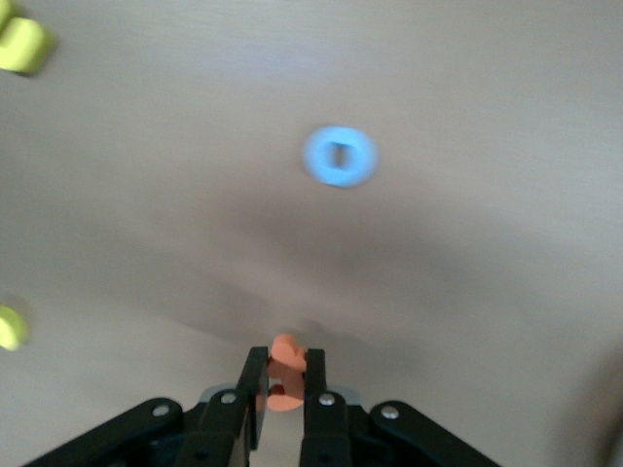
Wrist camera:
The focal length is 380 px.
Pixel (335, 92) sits 16.1 cm from the camera.
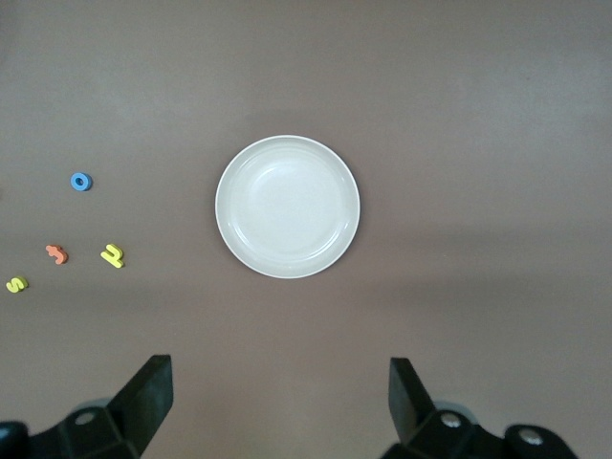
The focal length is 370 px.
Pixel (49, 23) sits 48.5 cm from the camera.
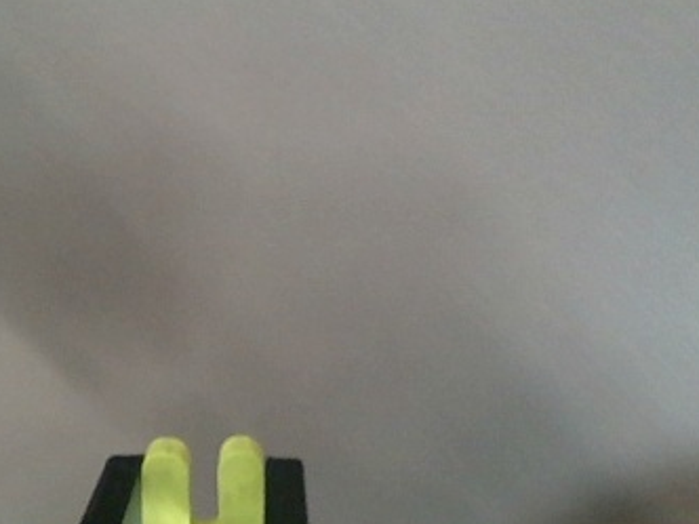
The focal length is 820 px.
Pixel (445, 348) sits 20.9 cm from the camera.
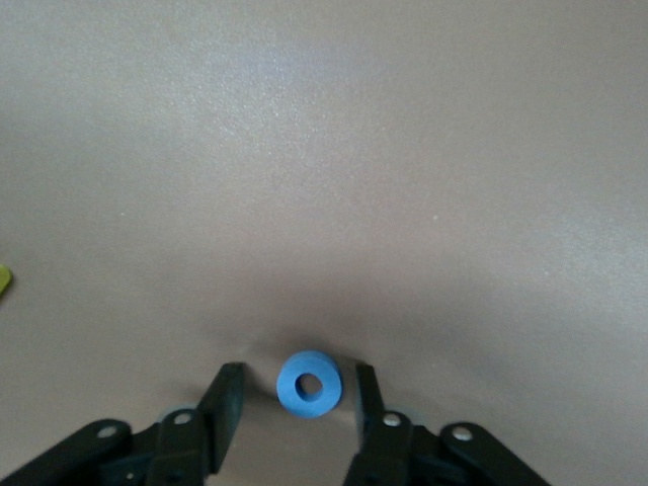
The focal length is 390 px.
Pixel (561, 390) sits 15.7 cm from the camera.
